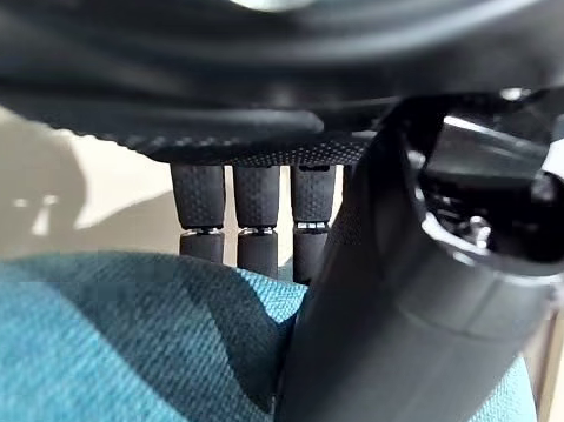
- Tell me how far into the scene the point at (444, 352) sits, measured from the camera.
- 6.3 centimeters
- Please give distance of the point at (417, 192) from the point at (459, 48).
- 2.3 centimeters
- Which sits closer to the camera, the point at (294, 95) or the point at (107, 417), in this frame?
- The point at (294, 95)
